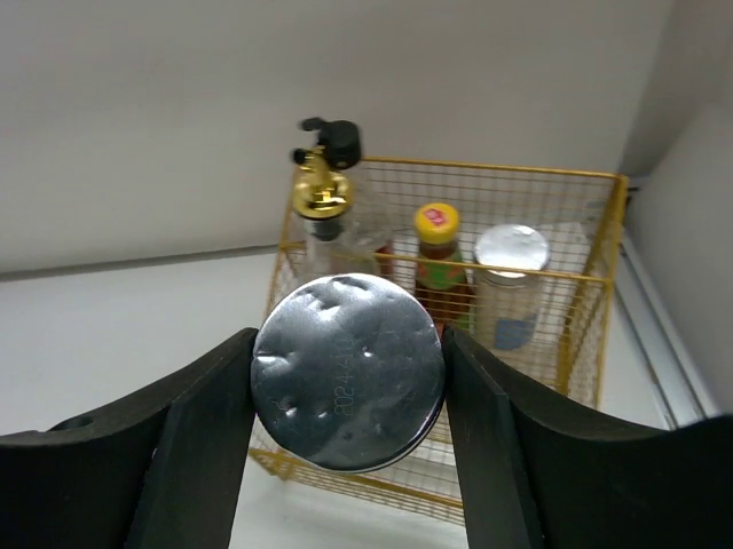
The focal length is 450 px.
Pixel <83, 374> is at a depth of 56.4 cm.
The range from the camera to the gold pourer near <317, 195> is 24.7 cm.
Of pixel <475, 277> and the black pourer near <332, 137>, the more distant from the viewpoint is pixel <475, 277>.
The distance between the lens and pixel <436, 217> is 32.8 cm.
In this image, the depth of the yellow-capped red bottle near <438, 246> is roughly 33.2 cm.
